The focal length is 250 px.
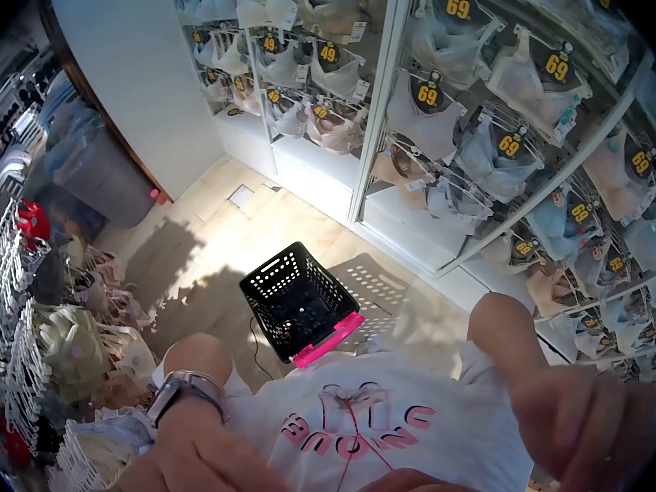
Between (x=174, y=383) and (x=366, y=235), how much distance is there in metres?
1.576

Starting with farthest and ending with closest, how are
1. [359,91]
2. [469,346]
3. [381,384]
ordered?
1. [359,91]
2. [381,384]
3. [469,346]

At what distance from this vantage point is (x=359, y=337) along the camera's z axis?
4.548 ft

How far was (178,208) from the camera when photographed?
5.600 feet

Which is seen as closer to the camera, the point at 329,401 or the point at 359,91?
the point at 329,401

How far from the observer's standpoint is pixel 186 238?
163.7cm

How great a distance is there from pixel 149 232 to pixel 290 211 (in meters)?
1.130

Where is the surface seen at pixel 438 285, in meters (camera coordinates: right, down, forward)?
(0.702, 0.249, 1.487)

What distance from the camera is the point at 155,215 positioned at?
1657 mm

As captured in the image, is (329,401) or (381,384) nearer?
(329,401)

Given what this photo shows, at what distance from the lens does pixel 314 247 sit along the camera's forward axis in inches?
63.44

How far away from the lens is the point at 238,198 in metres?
1.760

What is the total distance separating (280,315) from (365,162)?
954 mm

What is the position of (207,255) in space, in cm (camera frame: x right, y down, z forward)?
(-81.4, 5.8, 157.7)

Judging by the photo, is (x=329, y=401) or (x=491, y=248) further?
(x=491, y=248)

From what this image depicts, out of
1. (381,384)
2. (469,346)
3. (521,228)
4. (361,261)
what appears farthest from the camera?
(361,261)

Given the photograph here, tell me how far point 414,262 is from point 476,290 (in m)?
0.453

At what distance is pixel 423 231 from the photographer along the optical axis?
4.165 feet

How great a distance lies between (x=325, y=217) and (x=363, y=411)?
1.490m

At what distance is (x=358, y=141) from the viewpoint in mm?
1159

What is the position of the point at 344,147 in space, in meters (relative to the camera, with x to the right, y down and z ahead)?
(0.080, -0.463, 1.120)

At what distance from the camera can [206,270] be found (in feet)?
5.019

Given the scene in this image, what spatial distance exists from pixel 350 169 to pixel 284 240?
2.279 feet
